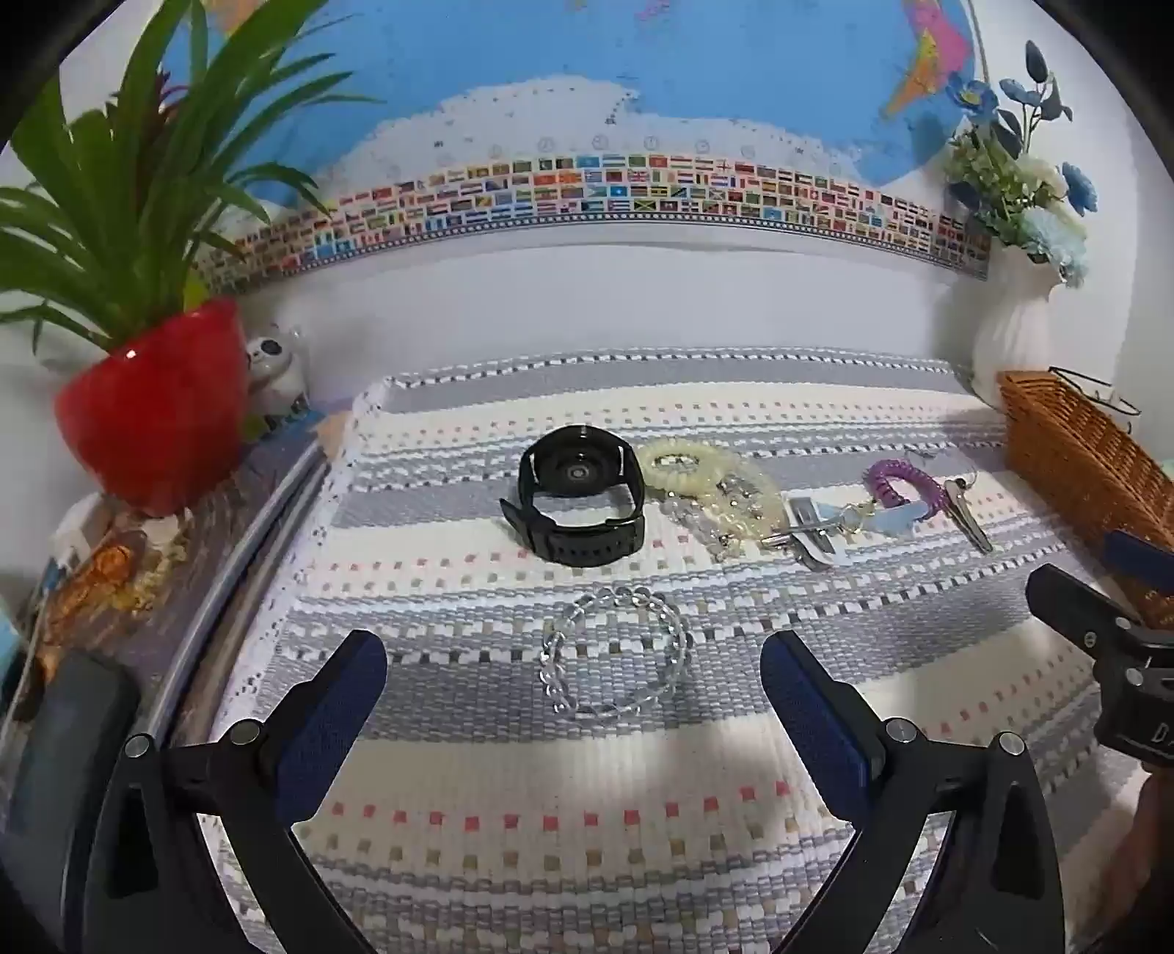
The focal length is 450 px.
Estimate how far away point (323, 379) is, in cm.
38.2
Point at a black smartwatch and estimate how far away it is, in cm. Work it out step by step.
Pixel: (572, 461)
Edge pixels: (572, 425), (572, 566)
Span in the image = 566 - 425 = 141 px
True span ≈ 6.9 cm
Depth = focal length * true span / span in the image = 450 * 6.9 / 141 = 22.0 cm
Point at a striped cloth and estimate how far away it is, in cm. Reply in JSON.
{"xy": [478, 820], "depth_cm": 12.0}
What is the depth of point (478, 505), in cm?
24.9
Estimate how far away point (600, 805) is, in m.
0.123
